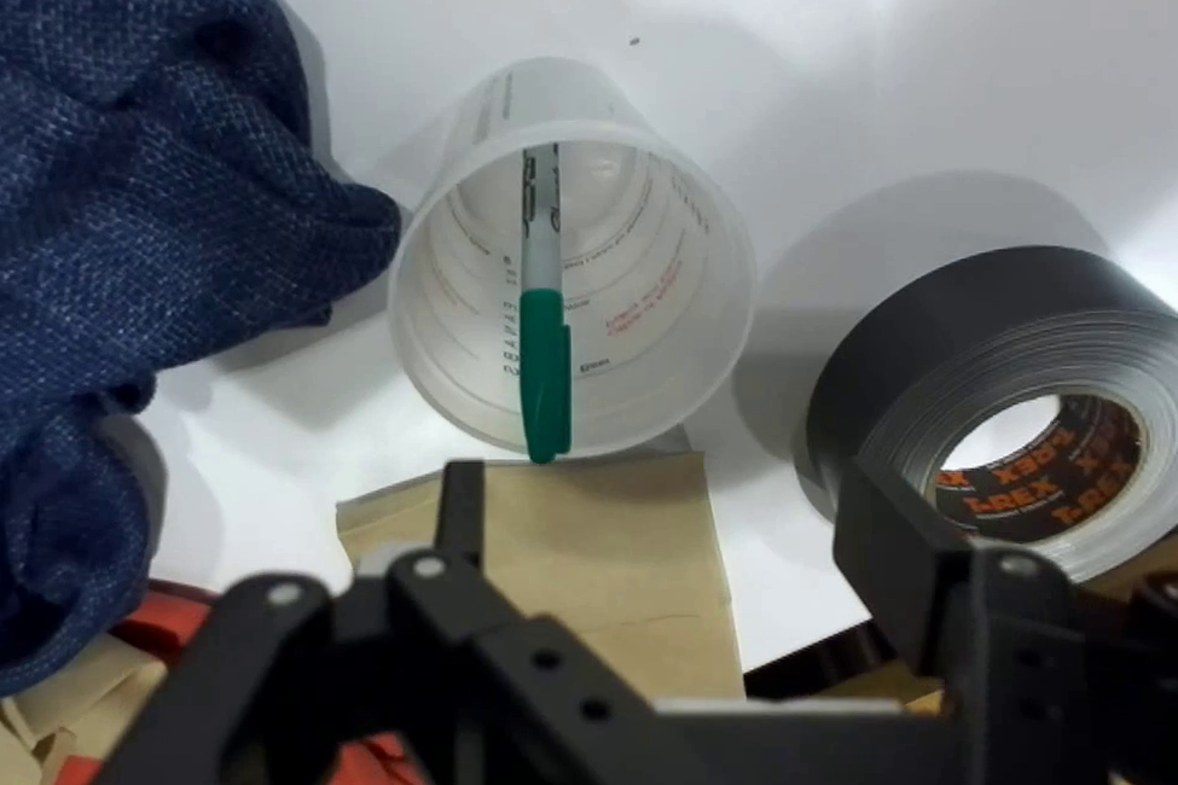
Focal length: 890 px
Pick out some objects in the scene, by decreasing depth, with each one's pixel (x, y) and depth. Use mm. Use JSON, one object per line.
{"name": "brown cardboard piece", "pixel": [625, 553], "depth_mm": 417}
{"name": "clear plastic cup", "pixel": [660, 269], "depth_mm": 270}
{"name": "green marker", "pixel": [545, 342], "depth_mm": 249}

